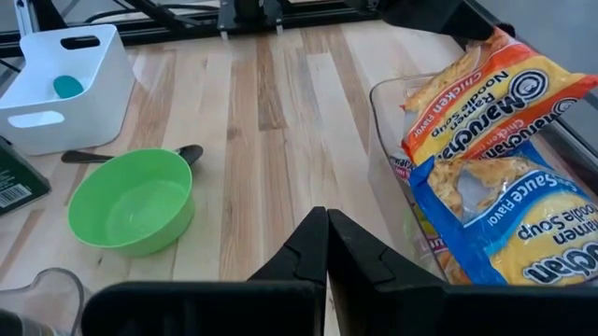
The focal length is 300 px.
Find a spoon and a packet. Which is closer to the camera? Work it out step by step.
Spoon: pixel (73, 157), depth: about 39.6 cm
Packet: pixel (499, 94), depth: about 19.5 cm
Compare the depths: 19.5 < 39.6
Answer: packet
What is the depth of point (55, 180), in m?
0.374
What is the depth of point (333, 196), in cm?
33.9
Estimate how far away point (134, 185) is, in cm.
35.0
